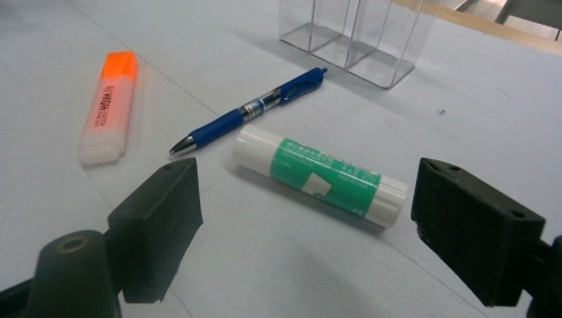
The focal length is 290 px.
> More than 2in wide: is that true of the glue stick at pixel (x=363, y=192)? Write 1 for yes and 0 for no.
0
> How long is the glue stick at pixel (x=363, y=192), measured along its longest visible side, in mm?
~99mm
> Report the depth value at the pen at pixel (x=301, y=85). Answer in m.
~0.231m
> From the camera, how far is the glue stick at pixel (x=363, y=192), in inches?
~6.0in
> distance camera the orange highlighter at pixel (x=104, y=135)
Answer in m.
~0.180m
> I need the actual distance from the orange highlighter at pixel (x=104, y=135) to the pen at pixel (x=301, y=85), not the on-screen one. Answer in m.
~0.145m
